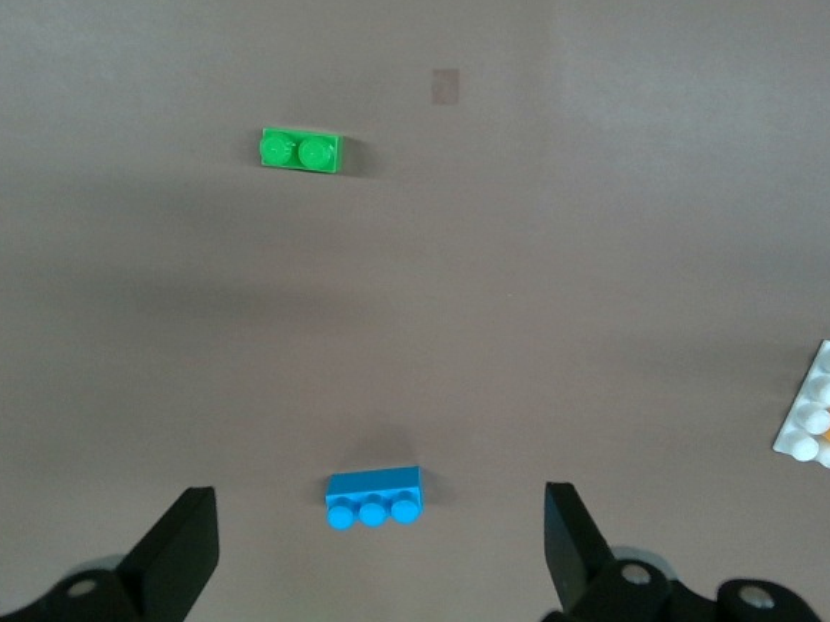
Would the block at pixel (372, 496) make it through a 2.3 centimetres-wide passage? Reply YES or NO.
NO
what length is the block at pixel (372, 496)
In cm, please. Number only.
9.7
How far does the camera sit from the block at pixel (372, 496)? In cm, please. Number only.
55.1
